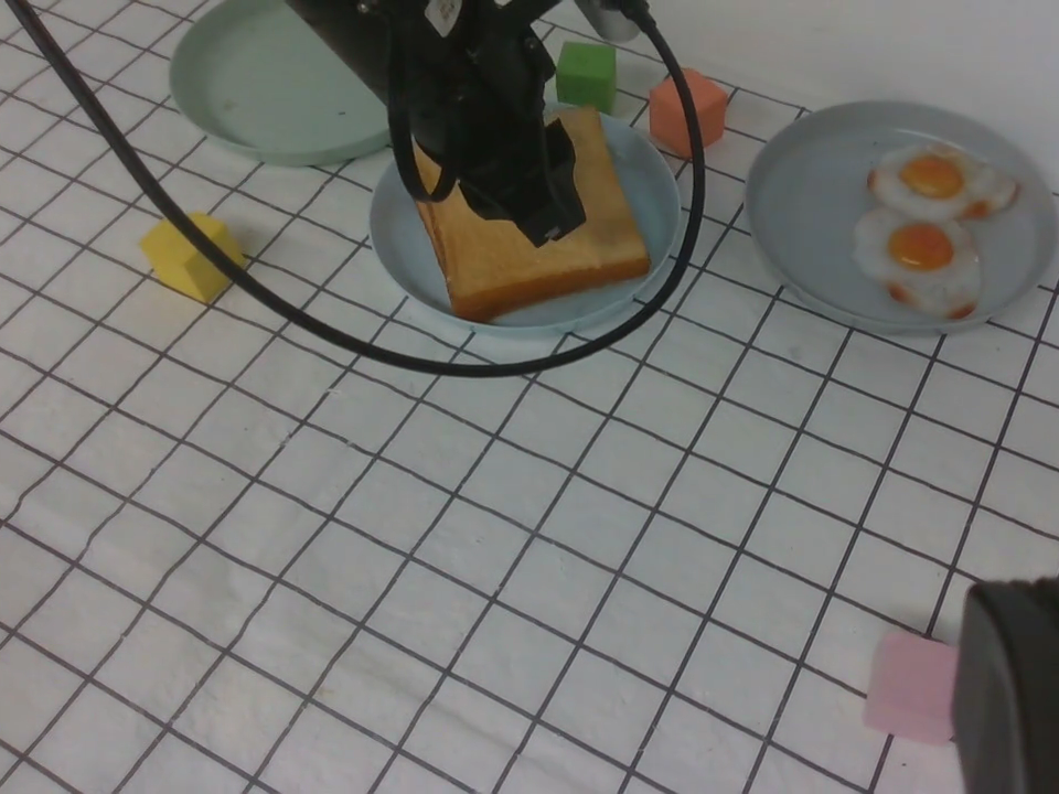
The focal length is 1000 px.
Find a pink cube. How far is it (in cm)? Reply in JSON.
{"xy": [916, 663], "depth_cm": 43.6}
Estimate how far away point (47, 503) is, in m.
0.522
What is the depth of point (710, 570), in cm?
49.8
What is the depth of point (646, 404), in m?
0.553
